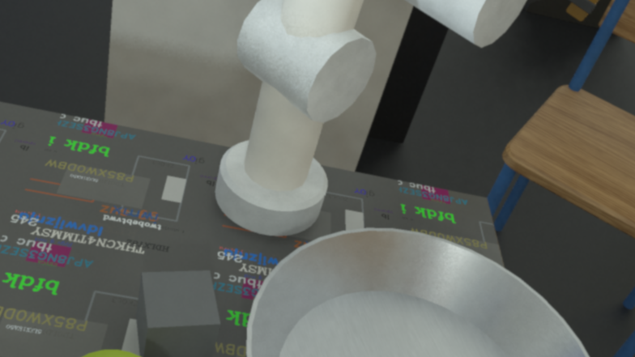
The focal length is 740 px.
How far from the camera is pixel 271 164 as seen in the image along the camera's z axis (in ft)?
1.850

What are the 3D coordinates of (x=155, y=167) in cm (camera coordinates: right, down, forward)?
(-13.6, -0.9, 61.9)

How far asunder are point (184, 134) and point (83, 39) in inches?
43.94

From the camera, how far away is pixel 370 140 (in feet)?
7.218

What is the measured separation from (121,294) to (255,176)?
5.43 inches

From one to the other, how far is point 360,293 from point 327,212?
0.093 m

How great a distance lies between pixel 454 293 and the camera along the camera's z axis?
1.863 feet

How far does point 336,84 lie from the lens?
51.3cm

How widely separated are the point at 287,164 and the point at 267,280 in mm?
107

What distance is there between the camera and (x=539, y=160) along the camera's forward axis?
1467mm

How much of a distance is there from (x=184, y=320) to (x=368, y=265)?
0.163 meters

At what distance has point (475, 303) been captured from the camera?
56.4 centimetres

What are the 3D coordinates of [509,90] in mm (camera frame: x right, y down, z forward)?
(680, -313, 2644)

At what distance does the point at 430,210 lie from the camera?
2.177 feet

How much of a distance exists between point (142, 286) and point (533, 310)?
0.281m

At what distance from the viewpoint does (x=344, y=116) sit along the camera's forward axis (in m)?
1.270

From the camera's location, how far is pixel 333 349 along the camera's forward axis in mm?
513

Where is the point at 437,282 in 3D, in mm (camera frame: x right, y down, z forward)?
(92, 80, 569)
